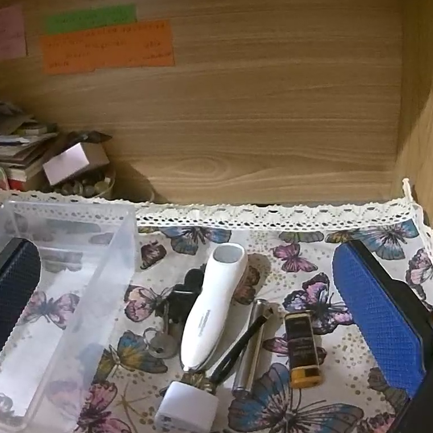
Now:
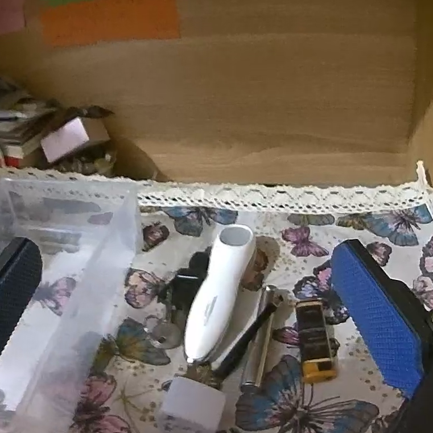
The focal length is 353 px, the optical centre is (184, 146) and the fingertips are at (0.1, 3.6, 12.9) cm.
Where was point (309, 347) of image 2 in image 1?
[297, 355]
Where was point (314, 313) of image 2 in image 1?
[302, 324]
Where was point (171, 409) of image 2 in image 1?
[168, 411]
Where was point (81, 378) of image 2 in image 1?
[84, 385]
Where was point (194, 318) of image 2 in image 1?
[189, 330]
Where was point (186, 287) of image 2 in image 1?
[182, 301]
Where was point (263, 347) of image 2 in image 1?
[253, 356]
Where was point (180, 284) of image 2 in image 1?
[176, 299]
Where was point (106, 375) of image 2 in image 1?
[107, 382]
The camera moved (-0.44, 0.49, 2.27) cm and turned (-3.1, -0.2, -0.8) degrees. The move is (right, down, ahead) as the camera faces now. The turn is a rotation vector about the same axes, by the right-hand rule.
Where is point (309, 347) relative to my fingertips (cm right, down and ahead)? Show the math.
In image 1: (297, 355)
Lens distortion: too large to triangulate
Depth ≈ 21.6 cm
Right of the camera ≈ 9.2 cm
Down from the camera ≈ 14.7 cm
From the fingertips = (right, down, depth) - fingertips = (9.2, 14.7, 21.6) - (0.1, 3.6, 12.9) = (9.1, 11.1, 8.7) cm
Would closing now pinch that exact spot? no
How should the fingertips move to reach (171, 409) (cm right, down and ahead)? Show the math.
In image 1: (168, 411)
Lens distortion: too large to triangulate
Depth ≈ 16.0 cm
Right of the camera ≈ -0.8 cm
Down from the camera ≈ 15.0 cm
From the fingertips = (right, down, depth) - fingertips = (-0.8, 15.0, 16.0) - (0.1, 3.6, 12.9) = (-0.9, 11.4, 3.1) cm
Would closing now pinch that exact spot? no
